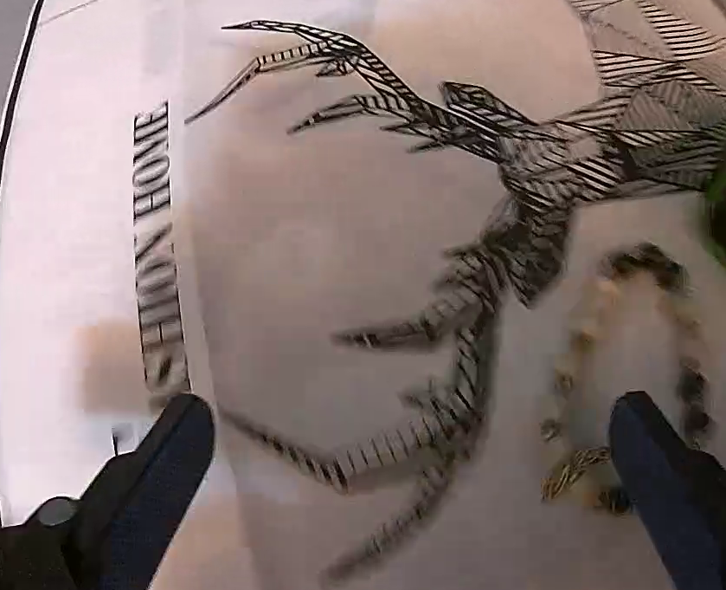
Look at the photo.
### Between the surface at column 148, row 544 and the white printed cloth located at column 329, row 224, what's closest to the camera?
the surface at column 148, row 544

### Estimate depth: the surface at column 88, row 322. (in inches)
about 5.8 inches

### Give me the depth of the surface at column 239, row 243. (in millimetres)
about 151 millimetres

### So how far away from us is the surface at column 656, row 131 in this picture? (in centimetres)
about 15.3 centimetres

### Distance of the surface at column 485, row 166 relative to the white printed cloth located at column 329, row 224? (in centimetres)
about 5.0 centimetres

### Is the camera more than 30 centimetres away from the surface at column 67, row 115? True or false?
false

